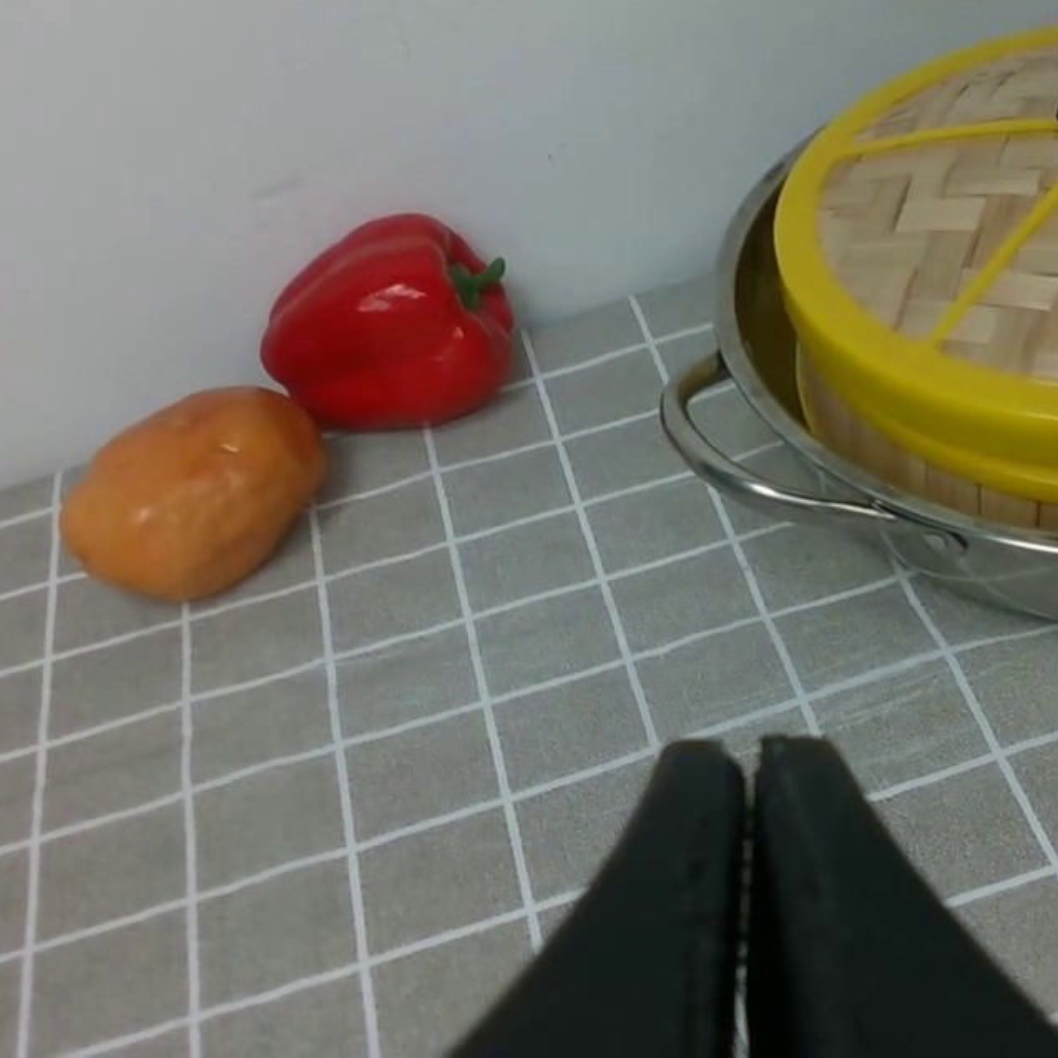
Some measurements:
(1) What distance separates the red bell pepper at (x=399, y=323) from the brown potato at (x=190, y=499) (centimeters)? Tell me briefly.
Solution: Just about 9.6 cm.
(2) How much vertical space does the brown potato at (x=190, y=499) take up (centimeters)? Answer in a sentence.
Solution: It's 5.5 cm tall.
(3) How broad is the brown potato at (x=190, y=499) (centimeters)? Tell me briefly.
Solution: Just about 8.8 cm.
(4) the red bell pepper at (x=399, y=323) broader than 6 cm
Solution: yes
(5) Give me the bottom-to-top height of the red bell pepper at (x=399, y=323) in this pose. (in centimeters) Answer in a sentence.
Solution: Its top is 7.1 cm up.
